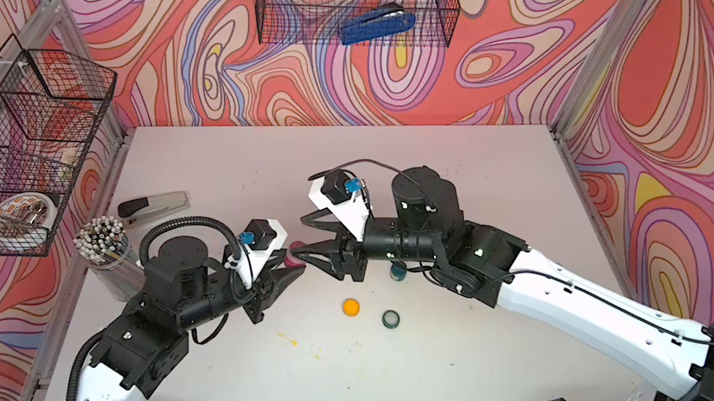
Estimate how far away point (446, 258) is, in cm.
53.1
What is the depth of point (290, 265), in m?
0.674
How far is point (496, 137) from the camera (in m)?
1.245
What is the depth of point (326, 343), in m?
0.874
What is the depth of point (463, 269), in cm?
52.2
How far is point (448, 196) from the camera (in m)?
0.516
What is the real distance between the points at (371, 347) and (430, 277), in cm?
38.9
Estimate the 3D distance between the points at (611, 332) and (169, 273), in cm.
45.5
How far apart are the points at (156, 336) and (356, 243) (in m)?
0.258
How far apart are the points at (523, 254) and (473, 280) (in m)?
0.064
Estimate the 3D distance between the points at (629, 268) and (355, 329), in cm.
63.0
